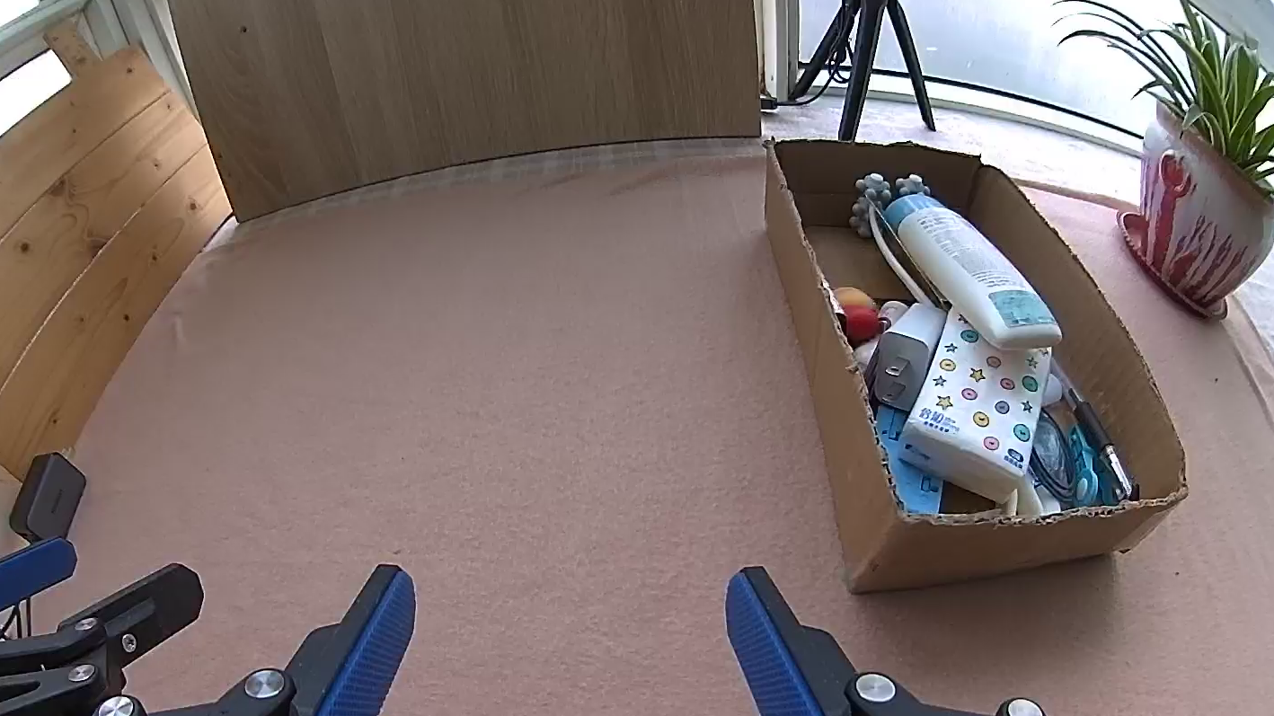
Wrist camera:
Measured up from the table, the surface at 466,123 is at 3.8cm.
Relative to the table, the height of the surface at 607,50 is 8.6cm.
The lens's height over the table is 20.8cm.
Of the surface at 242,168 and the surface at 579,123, the surface at 579,123 is lower.
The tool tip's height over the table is 8.4cm.
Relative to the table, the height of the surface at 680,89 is 4.5cm.
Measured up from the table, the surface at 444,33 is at 12.7cm.
